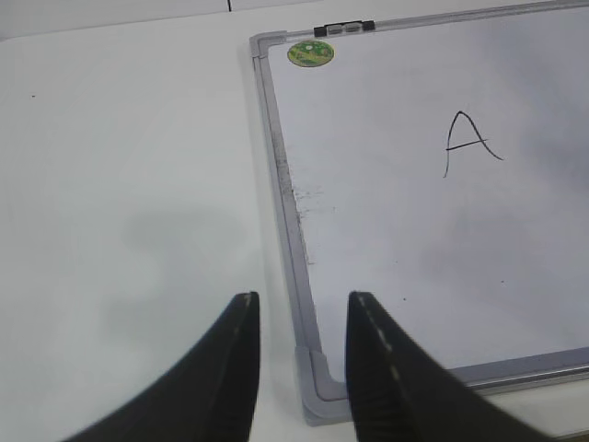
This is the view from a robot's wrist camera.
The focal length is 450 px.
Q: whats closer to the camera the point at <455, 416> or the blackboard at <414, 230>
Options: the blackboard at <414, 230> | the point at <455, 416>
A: the point at <455, 416>
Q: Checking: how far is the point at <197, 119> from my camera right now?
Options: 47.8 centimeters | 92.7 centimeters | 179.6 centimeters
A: 47.8 centimeters
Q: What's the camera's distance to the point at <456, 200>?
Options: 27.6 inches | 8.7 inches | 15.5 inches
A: 15.5 inches
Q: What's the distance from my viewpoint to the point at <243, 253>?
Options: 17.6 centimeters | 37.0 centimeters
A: 37.0 centimeters
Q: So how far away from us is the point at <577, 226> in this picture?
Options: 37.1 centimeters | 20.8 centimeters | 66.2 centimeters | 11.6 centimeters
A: 37.1 centimeters
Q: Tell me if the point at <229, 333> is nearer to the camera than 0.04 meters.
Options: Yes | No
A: No
